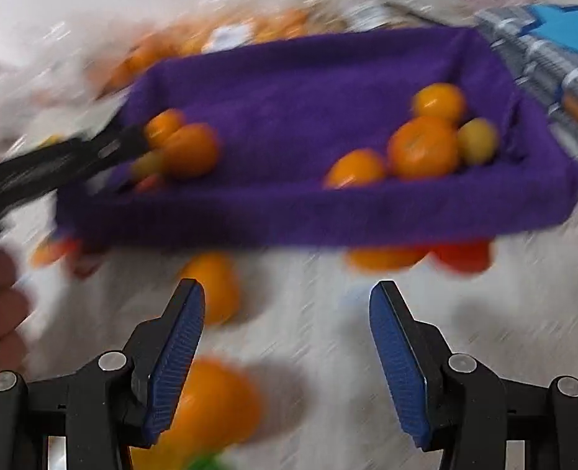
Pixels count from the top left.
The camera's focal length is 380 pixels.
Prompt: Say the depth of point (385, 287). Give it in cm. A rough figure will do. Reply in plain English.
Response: From the lens, point (385, 287) is about 11 cm away.

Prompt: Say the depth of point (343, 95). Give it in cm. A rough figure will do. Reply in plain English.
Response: From the lens, point (343, 95) is about 30 cm away.

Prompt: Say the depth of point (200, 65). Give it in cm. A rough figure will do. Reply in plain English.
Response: From the lens, point (200, 65) is about 34 cm away.

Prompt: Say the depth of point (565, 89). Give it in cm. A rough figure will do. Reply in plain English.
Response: From the lens, point (565, 89) is about 20 cm away.

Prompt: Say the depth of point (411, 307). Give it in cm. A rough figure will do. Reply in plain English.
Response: From the lens, point (411, 307) is about 18 cm away.

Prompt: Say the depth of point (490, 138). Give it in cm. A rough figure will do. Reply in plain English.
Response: From the lens, point (490, 138) is about 20 cm away.

